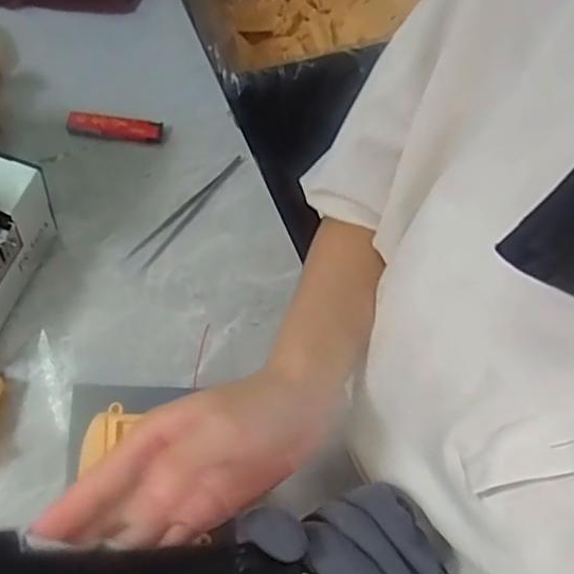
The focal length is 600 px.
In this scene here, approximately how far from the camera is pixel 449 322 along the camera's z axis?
279 millimetres

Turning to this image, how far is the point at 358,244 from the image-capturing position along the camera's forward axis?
38.2 centimetres

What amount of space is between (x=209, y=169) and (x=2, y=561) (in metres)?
0.35

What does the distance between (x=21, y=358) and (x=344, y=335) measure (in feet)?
0.74

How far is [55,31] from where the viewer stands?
0.54 meters

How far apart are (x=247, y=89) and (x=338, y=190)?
0.808 ft

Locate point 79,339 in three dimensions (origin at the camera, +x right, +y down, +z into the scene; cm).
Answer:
(-15.0, 3.8, 40.9)

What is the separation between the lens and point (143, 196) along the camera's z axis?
474 millimetres

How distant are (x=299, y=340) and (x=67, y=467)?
18.1 cm

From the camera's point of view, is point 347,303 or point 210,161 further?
point 210,161

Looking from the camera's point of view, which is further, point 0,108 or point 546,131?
point 0,108

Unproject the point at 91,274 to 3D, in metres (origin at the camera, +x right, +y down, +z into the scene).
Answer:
(-0.149, -0.009, 0.434)

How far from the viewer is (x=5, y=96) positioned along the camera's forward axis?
492 millimetres

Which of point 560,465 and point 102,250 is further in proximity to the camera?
point 102,250

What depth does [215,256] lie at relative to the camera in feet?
1.52

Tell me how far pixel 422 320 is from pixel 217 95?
0.32 meters

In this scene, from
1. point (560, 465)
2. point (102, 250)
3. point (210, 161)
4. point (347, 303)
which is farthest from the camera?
point (210, 161)

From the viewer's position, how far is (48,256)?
43.1cm

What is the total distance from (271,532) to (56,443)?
0.591ft

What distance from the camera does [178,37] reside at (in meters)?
0.55

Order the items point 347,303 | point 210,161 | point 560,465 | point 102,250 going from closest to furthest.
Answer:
point 560,465 < point 347,303 < point 102,250 < point 210,161

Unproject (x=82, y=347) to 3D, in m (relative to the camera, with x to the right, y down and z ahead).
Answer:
(-0.147, 0.044, 0.406)

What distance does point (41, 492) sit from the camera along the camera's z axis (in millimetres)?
355
